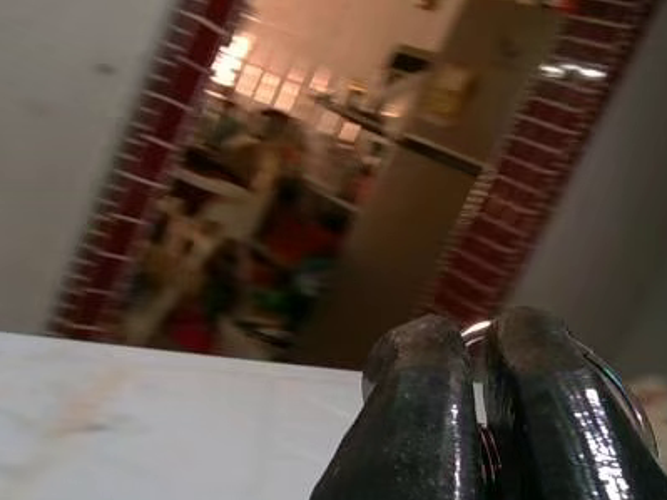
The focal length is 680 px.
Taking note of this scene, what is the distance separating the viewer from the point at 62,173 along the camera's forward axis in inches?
33.43

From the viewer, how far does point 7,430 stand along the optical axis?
34.9cm

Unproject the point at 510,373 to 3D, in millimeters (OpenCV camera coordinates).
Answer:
(19, 13, 71)

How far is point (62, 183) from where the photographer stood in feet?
2.788

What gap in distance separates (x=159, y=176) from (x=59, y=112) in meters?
0.131

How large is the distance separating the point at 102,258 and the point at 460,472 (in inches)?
34.02

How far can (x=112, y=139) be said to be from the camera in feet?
2.837

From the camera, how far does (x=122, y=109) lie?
2.839 feet

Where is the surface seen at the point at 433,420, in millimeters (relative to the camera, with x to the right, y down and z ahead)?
(10, 17, 65)

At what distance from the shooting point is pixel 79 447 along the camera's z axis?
361 mm

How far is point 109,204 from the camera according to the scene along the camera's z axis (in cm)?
86.6

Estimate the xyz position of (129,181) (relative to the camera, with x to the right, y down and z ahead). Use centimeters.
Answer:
(-24.9, -8.3, 87.2)

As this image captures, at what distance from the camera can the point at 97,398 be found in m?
0.422

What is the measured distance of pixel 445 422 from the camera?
0.065m

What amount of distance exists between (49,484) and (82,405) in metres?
0.092
